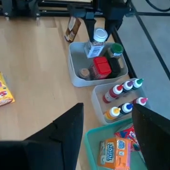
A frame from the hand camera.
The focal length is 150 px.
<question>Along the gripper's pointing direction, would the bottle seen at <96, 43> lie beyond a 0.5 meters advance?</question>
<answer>no</answer>
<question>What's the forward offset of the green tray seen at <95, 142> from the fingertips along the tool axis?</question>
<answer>28.5 centimeters</answer>
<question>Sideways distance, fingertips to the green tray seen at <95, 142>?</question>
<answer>1.2 centimeters left</answer>
